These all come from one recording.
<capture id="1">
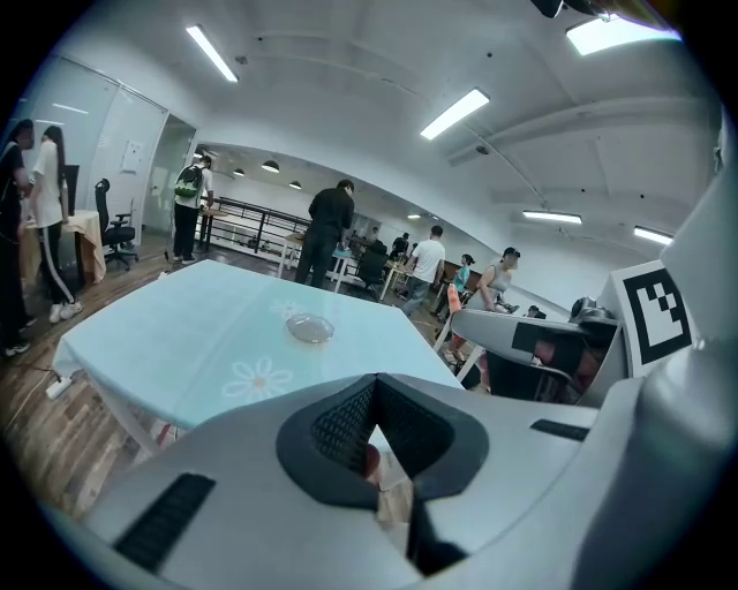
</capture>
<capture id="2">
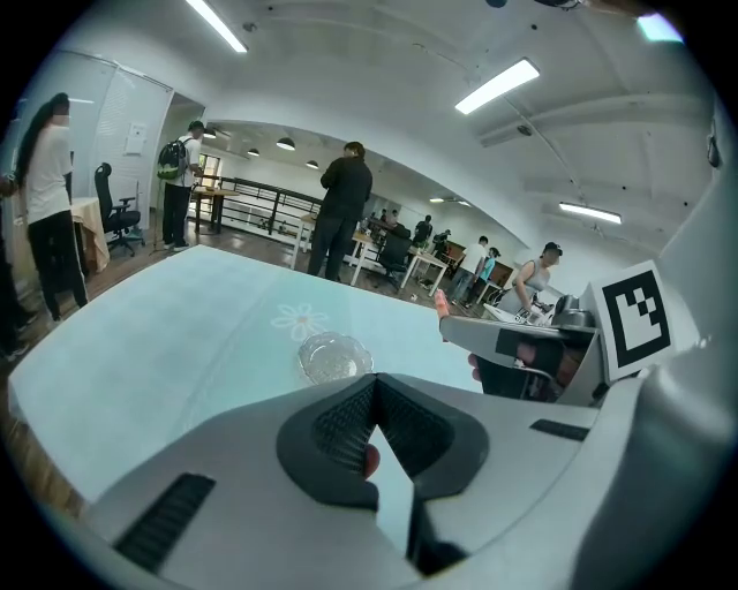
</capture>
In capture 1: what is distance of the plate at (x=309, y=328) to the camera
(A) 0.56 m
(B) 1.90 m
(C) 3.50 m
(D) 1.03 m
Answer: (A) 0.56 m
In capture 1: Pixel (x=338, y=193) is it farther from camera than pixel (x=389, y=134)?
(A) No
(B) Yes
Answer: (A) No
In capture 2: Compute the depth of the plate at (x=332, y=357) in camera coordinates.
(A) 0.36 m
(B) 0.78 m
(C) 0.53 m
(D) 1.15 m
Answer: (A) 0.36 m
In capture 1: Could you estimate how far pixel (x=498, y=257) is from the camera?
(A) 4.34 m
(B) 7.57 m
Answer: (A) 4.34 m
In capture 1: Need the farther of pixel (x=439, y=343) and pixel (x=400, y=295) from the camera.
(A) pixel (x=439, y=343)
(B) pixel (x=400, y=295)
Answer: (B) pixel (x=400, y=295)
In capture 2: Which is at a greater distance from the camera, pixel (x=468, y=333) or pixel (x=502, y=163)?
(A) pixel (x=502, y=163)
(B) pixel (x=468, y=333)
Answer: (A) pixel (x=502, y=163)
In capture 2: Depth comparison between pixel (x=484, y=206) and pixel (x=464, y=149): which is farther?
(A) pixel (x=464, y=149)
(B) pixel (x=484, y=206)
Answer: (B) pixel (x=484, y=206)
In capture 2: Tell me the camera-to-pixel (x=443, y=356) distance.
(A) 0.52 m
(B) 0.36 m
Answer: (A) 0.52 m
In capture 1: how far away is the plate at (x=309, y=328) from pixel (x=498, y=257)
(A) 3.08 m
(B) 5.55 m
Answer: (B) 5.55 m
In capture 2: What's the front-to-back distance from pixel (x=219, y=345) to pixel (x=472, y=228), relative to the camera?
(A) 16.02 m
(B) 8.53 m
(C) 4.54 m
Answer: (C) 4.54 m
